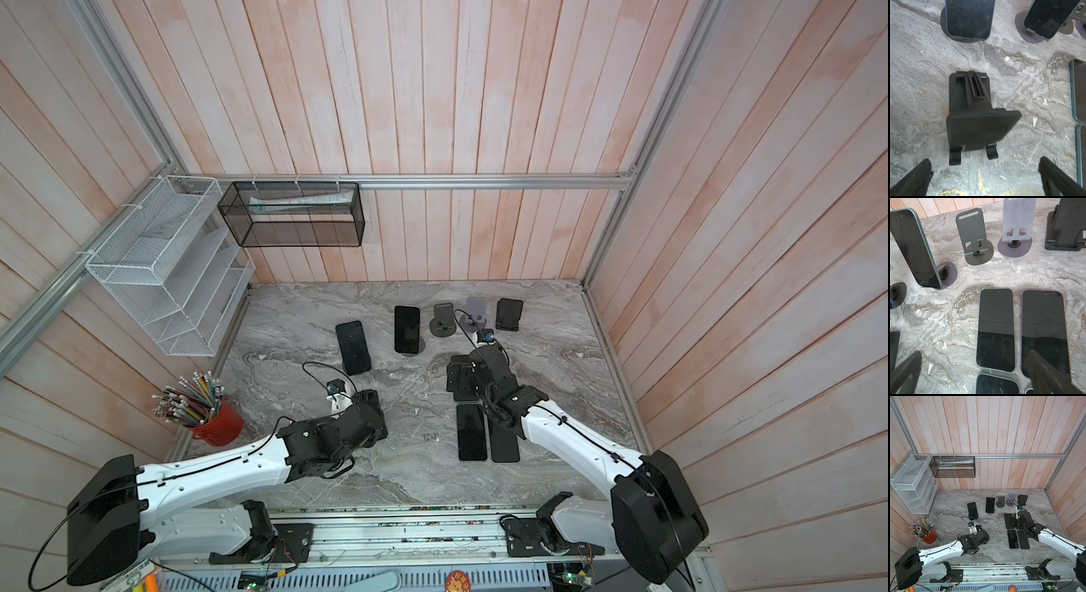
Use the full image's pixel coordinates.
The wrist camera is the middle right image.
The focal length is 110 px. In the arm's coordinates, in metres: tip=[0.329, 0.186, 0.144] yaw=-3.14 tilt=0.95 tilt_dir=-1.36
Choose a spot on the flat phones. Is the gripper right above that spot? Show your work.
Flat phones: at (995, 330)
Spot straight below the gripper: (994, 354)
Error right in the picture ≈ 0.005 m
Error up in the picture ≈ 0.041 m
Picture right, in the arm's axes = (cos(yaw), sin(yaw)) = (cos(-3.14), sin(-3.14)) = (-1.000, -0.002)
Picture up, in the arm's axes = (-sin(yaw), cos(yaw)) = (0.002, -1.000)
Move = error right * picture right + error up * picture up = 0.005 * (-1.000, -0.002) + 0.041 * (0.002, -1.000) = (-0.005, -0.041) m
Target = tip + move = (0.329, 0.186) + (-0.005, -0.041) = (0.324, 0.145) m
Distance to move = sqrt((-0.005)^2 + (-0.041)^2) = 0.041 m
Lined up (within 0.02 m)? 0.041 >= 0.02, so no
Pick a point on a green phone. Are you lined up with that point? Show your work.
Green phone: at (913, 249)
Spot straight below the gripper: (994, 354)
Error right in the picture ≈ -0.136 m
Error up in the picture ≈ 0.173 m
Picture right, in the arm's axes = (cos(yaw), sin(yaw)) = (cos(-3.14), sin(-3.14)) = (-1.000, -0.002)
Picture up, in the arm's axes = (-sin(yaw), cos(yaw)) = (0.002, -1.000)
Move = error right * picture right + error up * picture up = -0.136 * (-1.000, -0.002) + 0.173 * (0.002, -1.000) = (0.136, -0.173) m
Target = tip + move = (0.329, 0.186) + (0.136, -0.173) = (0.465, 0.013) m
Distance to move = sqrt(0.136^2 + (-0.173)^2) = 0.220 m
Lined up (within 0.02 m)? 0.220 >= 0.02, so no
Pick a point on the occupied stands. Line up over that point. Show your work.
Occupied stands: at (897, 292)
Spot straight below the gripper: (994, 354)
Error right in the picture ≈ -0.282 m
Error up in the picture ≈ 0.151 m
Picture right, in the arm's axes = (cos(yaw), sin(yaw)) = (cos(-3.14), sin(-3.14)) = (-1.000, -0.002)
Picture up, in the arm's axes = (-sin(yaw), cos(yaw)) = (0.002, -1.000)
Move = error right * picture right + error up * picture up = -0.282 * (-1.000, -0.002) + 0.151 * (0.002, -1.000) = (0.282, -0.150) m
Target = tip + move = (0.329, 0.186) + (0.282, -0.150) = (0.611, 0.036) m
Distance to move = sqrt(0.282^2 + (-0.150)^2) = 0.319 m
Lined up to begin with (within 0.02 m)? 0.319 >= 0.02, so no
